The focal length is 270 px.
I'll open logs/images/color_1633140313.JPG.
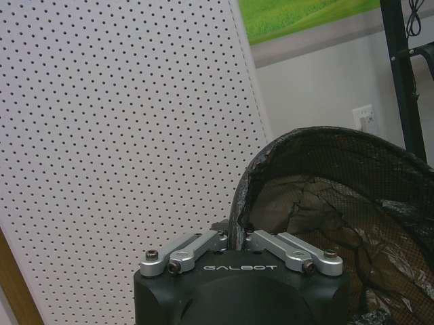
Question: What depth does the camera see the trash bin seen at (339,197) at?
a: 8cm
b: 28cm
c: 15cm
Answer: b

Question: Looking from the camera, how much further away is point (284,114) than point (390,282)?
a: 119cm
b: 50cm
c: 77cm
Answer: c

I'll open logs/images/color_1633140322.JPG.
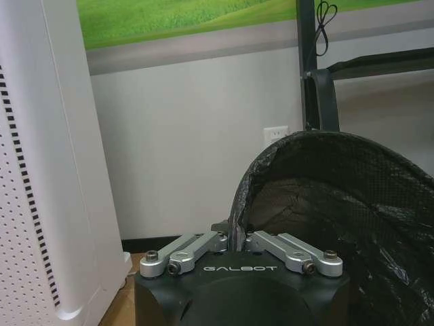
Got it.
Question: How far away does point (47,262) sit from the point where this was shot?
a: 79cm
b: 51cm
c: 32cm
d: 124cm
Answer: b

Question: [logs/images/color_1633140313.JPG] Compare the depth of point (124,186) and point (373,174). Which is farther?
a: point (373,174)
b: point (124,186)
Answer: b

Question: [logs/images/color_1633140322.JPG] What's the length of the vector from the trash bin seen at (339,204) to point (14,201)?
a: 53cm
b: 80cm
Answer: a

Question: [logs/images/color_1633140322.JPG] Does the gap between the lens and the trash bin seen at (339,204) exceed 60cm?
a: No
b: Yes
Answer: a

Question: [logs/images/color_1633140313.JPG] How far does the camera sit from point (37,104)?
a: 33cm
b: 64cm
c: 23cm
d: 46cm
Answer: d

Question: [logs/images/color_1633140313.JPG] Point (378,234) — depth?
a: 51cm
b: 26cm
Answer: b

